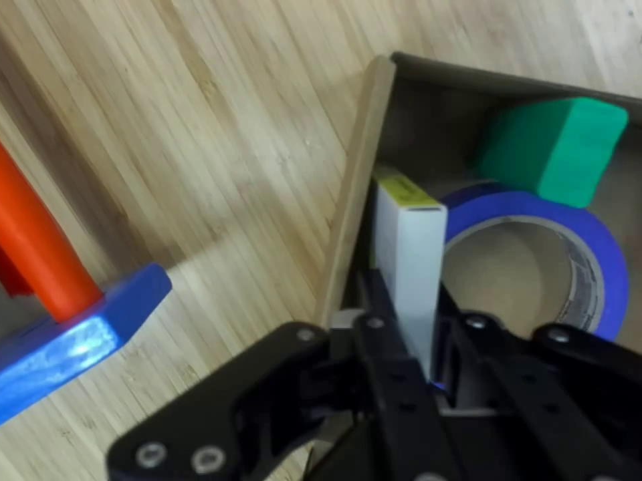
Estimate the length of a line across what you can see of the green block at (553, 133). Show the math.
True span ≈ 3.2 cm
Opposite edges: (533, 192), (566, 98)
Span in pixels = sqrt((566 - 533)^2 + (192 - 98)^2) = 100 px
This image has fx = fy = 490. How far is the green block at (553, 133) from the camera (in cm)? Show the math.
Distance = focal length * true span / span in pixels = 490 * 3.2 / 100 = 15.7 cm
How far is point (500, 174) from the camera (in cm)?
19.9
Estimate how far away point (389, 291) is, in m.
0.149
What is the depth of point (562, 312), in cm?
24.1
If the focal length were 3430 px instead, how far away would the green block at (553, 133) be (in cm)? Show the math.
Distance = focal length * true span / span in pixels = 3430 * 3.2 / 100 = 109.8 cm
